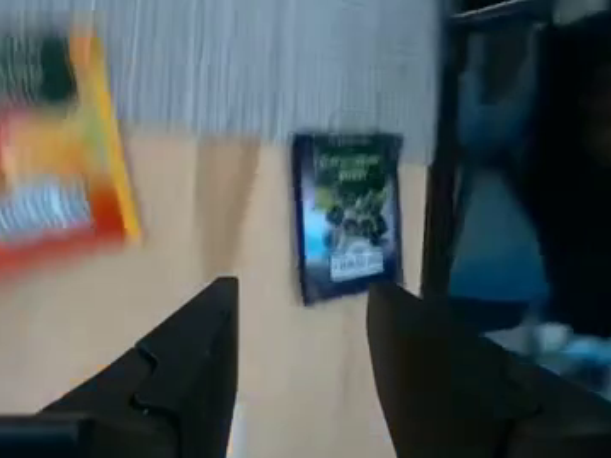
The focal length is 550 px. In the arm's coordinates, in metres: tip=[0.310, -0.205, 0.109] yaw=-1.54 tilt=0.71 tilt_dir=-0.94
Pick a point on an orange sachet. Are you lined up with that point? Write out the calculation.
Orange sachet: at (9, 169)
Going straight down, the gripper lands at: (124, 274)
Gap right in the image ≈ -0.039 m
Gap up in the image ≈ 0.034 m
Image right, in the arm's axes = (cos(yaw), sin(yaw)) = (cos(-1.54), sin(-1.54)) = (0.031, -1.000)
Image up, in the arm's axes = (-sin(yaw), cos(yaw)) = (1.000, 0.031)
Move = gap right · image right + gap up · image up = -0.039 · (0.031, -1.000) + 0.034 · (1.000, 0.031) = (0.033, 0.040) m
New position = tip + move = (0.310, -0.205) + (0.033, 0.040) = (0.343, -0.165) m
Length of the move = √(0.033² + 0.040²) = 0.052 m
Lined up (within 0.02 m)? 0.052 ≥ 0.02, so no
